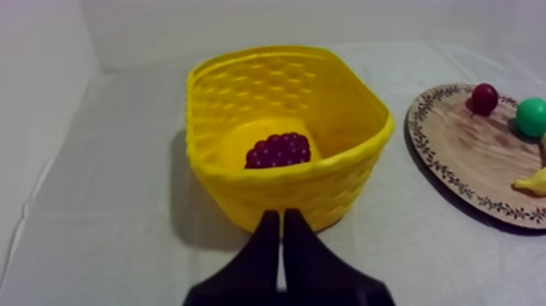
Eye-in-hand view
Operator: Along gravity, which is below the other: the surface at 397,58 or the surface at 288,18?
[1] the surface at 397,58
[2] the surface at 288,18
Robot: [1] the surface at 397,58
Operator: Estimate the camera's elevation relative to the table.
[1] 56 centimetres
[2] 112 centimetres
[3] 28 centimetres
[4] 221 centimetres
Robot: [3] 28 centimetres
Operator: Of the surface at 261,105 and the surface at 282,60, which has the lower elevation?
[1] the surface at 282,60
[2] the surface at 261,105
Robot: [2] the surface at 261,105
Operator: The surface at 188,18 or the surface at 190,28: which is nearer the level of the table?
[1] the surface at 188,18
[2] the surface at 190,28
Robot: [2] the surface at 190,28
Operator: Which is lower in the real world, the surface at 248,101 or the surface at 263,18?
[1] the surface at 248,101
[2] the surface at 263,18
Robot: [1] the surface at 248,101
